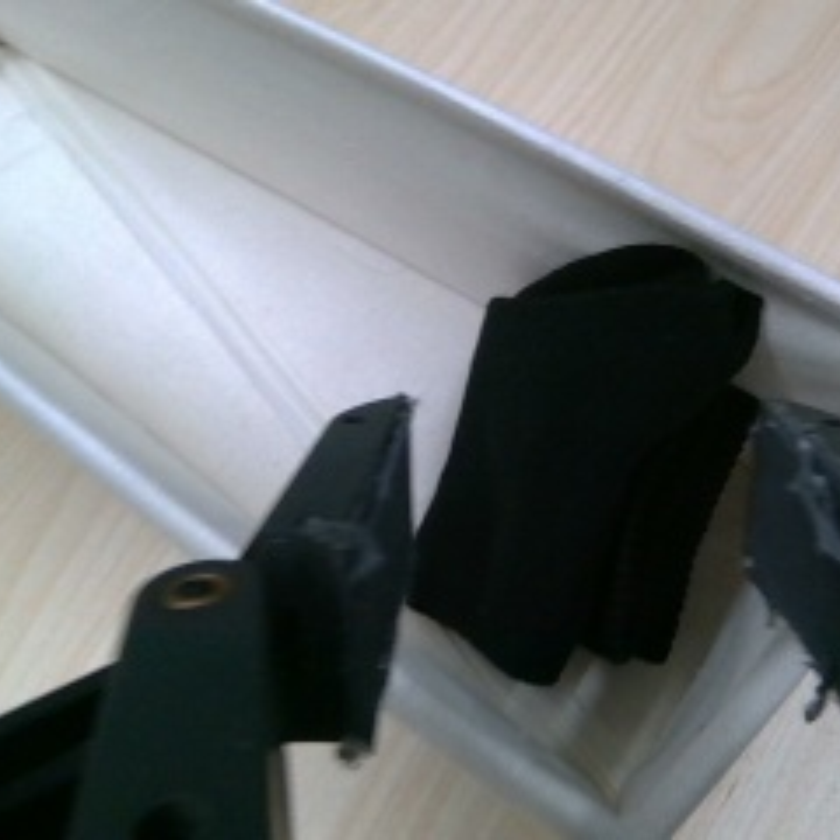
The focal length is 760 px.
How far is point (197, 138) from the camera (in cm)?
28.6
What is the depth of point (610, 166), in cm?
15.5
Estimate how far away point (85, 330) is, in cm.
27.3
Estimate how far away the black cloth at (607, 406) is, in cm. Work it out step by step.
Real size ≈ 10.9 cm
Edge pixels: (524, 676), (656, 248)
Apparent size = √((656 − 524)² + (676 − 248)²) = 448 px
Depth = focal length × real size ÷ apparent size = 760 × 10.9 ÷ 448 = 18.5 cm
